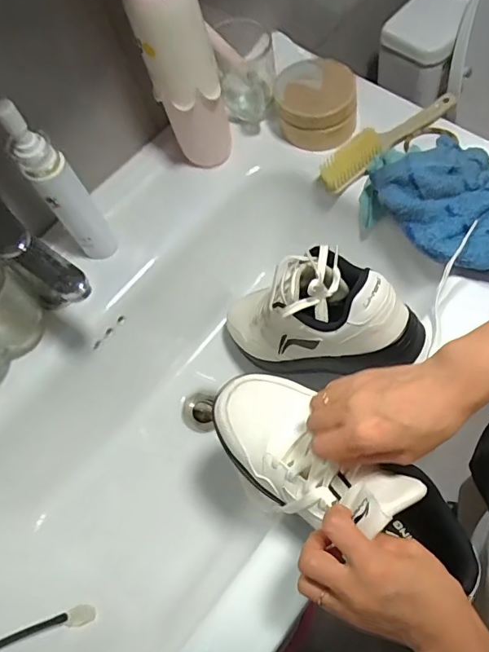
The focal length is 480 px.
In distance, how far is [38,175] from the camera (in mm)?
573

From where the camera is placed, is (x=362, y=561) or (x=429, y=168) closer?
(x=362, y=561)

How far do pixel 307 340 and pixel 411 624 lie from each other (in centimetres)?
31.3

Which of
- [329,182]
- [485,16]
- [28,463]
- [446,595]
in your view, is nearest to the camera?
[446,595]

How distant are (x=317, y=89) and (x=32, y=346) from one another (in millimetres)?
483

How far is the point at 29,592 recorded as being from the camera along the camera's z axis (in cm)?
53.5

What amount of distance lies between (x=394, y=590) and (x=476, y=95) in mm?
1396

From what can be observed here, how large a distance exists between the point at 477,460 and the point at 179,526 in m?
0.373

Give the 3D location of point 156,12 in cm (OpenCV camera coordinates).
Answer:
(-6.6, -29.0, 57.8)

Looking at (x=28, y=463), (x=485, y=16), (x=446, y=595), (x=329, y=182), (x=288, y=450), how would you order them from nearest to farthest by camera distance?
(x=446, y=595) < (x=288, y=450) < (x=28, y=463) < (x=329, y=182) < (x=485, y=16)

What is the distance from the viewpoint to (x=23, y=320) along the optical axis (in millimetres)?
611

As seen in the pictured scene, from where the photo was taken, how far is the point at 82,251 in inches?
26.45

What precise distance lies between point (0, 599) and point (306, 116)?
25.52 inches

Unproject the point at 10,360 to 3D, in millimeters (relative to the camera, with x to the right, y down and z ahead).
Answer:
(-238, 52, 608)

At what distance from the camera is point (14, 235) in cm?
49.5

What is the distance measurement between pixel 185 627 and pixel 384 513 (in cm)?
28.9

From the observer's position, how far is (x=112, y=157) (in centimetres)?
91.2

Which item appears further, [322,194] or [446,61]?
[446,61]

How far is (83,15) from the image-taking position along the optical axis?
25.79 inches

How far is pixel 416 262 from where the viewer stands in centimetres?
62.5

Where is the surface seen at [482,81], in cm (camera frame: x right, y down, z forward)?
(62.4, -60.5, 125.4)

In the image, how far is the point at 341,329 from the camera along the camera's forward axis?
484mm

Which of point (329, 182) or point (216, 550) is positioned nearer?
point (216, 550)
